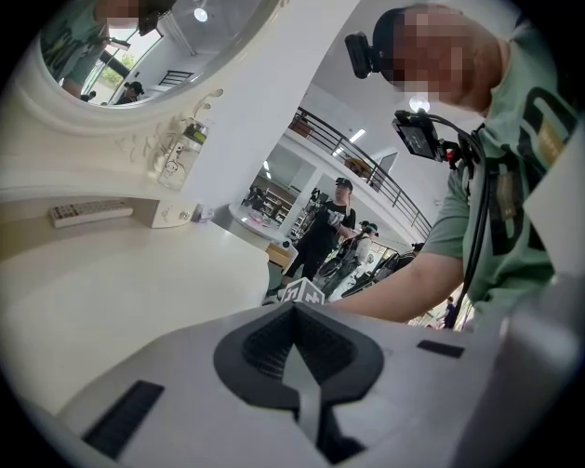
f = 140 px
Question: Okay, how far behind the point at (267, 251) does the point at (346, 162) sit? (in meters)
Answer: 2.59 m

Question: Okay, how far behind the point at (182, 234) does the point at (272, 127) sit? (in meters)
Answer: 0.70 m

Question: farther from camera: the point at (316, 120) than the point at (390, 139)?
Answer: no

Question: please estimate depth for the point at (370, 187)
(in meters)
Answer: 3.67 m

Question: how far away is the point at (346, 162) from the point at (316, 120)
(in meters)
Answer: 1.49 m

